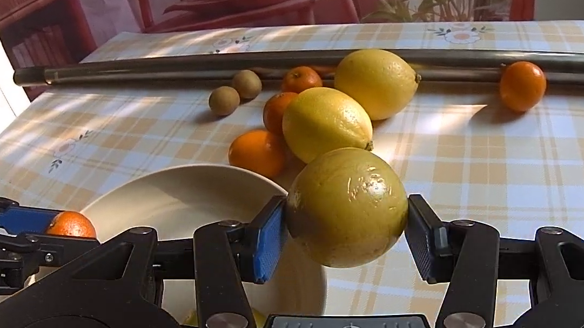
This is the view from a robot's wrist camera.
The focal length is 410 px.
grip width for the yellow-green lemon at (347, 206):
38 millimeters
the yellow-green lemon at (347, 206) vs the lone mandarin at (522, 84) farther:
the lone mandarin
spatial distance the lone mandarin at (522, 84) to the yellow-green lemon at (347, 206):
213 millimeters
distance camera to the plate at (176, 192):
258 millimeters
